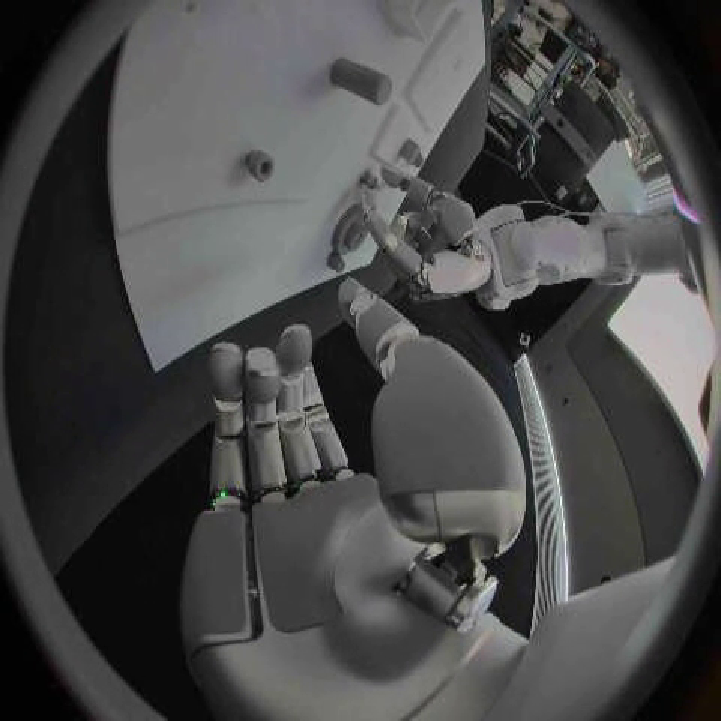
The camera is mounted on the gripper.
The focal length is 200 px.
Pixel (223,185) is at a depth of 8.4 cm.
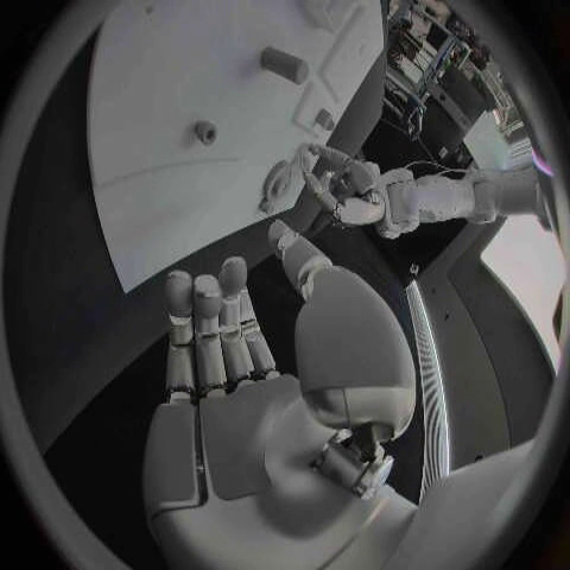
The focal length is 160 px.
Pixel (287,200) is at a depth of 34.4 cm.
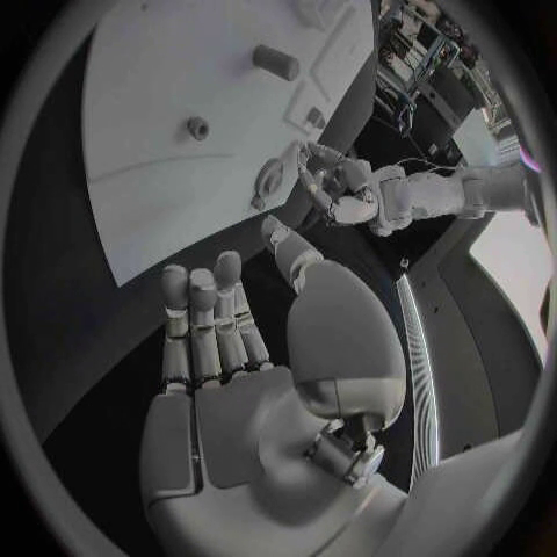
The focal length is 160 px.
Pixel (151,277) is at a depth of 17.8 cm.
